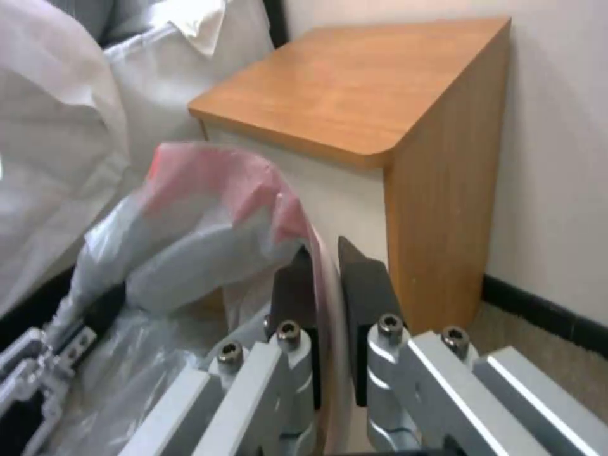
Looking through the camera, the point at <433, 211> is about 0.378 m away.
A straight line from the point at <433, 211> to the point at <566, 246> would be 0.332 m long.
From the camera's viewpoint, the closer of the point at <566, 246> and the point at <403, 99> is the point at <403, 99>.
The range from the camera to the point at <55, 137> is 0.405 m.
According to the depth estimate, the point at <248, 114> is 0.421 m from the camera.
